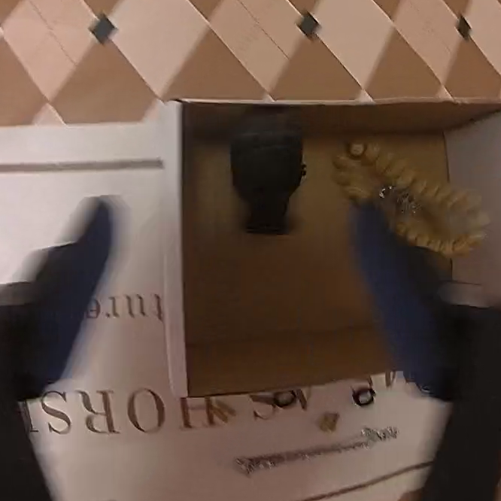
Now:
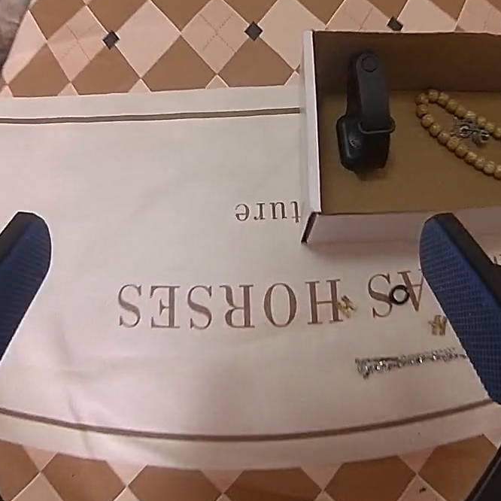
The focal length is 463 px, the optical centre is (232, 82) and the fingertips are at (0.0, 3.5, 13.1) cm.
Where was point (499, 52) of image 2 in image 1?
[453, 107]
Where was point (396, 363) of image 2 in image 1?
[280, 459]
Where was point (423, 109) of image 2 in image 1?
[342, 175]
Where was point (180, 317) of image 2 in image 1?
[37, 422]
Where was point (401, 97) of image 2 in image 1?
[317, 147]
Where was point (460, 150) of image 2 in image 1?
[380, 220]
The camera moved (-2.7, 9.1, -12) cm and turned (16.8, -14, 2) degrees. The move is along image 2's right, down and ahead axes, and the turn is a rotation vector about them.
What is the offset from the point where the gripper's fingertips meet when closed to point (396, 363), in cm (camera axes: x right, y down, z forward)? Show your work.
In image 1: (280, 459)
Lens distortion: too large to triangulate
Depth ≈ 23.8 cm
Right of the camera ≈ 10.3 cm
Down from the camera ≈ 17.6 cm
From the fingertips = (right, down, depth) - fingertips = (10.3, 17.6, 23.8) - (0.0, 3.5, 13.1) = (10.3, 14.1, 10.7) cm
If I closed now, would that point be between the fingertips? no
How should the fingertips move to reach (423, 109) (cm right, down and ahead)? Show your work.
In image 1: (342, 175)
Lens distortion: significant, but it mostly cancels in the depth
With the camera's turn undone = (342, 175) rotated by (-16.8, 14, -2) degrees = (501, 342)
Disparity in y = 342 - 109 = 233 px
Pixels from centre = 342 - 82 = 260 px
Depth = (focal length · move down - pixels from centre · move ahead) / disparity = (463 · 9.1 - 260 · (-12)) / 233 = (4213.3 - (-3120)) / 233 = 7333.3 / 233 = 31.5 cm
Right of the camera ≈ 13.8 cm
Down from the camera ≈ 1.9 cm
From the fingertips = (right, down, depth) - fingertips = (13.8, 1.9, 31.5) - (0.0, 3.5, 13.1) = (13.8, -1.6, 18.4) cm
If I closed now, would that point be between the fingertips? no
